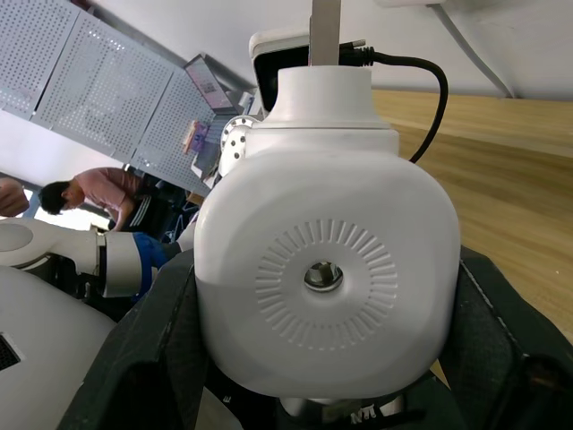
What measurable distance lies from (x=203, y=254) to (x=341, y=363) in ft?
0.126

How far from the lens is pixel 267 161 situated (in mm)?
71

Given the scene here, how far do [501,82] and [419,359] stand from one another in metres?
0.415

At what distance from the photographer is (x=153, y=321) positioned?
0.210ft

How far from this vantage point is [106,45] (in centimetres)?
116.2

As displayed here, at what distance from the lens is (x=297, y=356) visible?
7.7cm

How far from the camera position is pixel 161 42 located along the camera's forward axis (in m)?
1.207

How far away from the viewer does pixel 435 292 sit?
0.072 meters

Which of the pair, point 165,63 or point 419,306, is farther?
point 165,63

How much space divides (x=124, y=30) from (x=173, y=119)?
0.324 meters

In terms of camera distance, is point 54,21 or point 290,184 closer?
point 290,184

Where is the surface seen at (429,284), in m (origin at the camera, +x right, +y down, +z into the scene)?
(0.029, 0.015, 0.072)

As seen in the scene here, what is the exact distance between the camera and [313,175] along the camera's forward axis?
0.069 metres

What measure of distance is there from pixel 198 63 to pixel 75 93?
475 mm

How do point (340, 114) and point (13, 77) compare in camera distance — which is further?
point (13, 77)

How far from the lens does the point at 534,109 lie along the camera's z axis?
0.346 meters

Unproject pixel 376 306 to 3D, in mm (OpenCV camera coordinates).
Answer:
(19, 20, 74)

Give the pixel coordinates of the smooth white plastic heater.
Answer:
[327,268]
